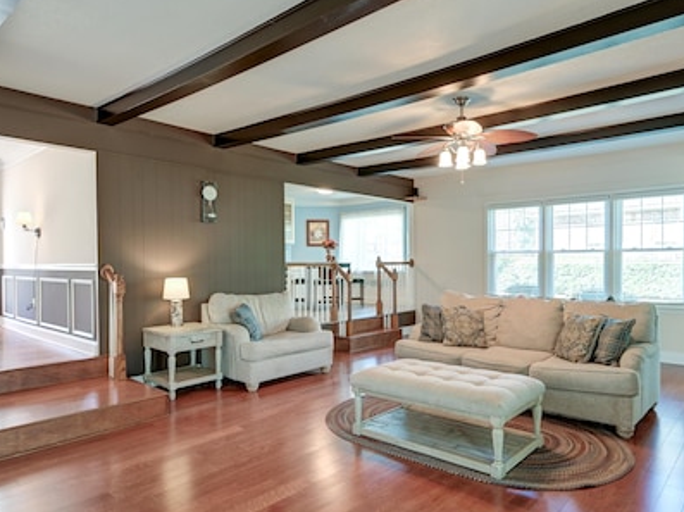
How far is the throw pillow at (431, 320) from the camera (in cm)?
507.0
